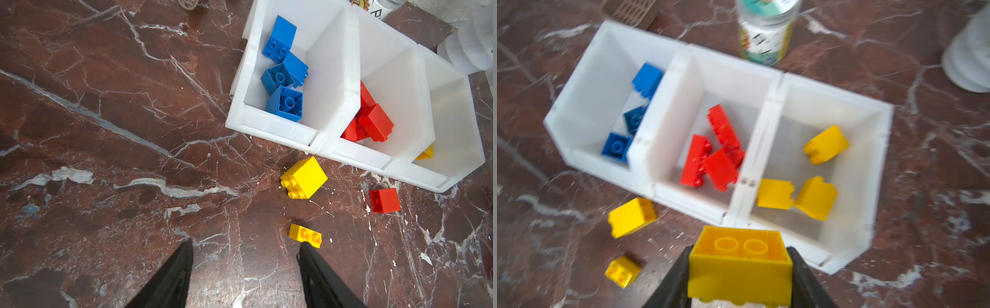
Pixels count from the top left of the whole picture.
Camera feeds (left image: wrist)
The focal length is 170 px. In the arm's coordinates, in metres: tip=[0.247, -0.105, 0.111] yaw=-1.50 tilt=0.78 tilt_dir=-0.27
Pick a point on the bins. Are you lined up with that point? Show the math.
Bins: at (277, 127)
Where the gripper would land if lowered vertically: (213, 227)
Offset right in the image: about 0.061 m
Offset up in the image: about 0.101 m
Image right, in the arm's axes = (cos(yaw), sin(yaw)) = (cos(-1.50), sin(-1.50)) = (0.071, -0.997)
Image up, in the arm's axes = (-sin(yaw), cos(yaw)) = (0.997, 0.071)
Move = offset right * image right + offset up * image up = 0.061 * (0.071, -0.997) + 0.101 * (0.997, 0.071) = (0.105, -0.054) m
Target = tip + move = (0.247, -0.105) + (0.105, -0.054) = (0.352, -0.159) m
Length of the move = sqrt(0.105^2 + (-0.054)^2) = 0.118 m
Lined up (within 0.02 m)? 0.118 >= 0.02, so no
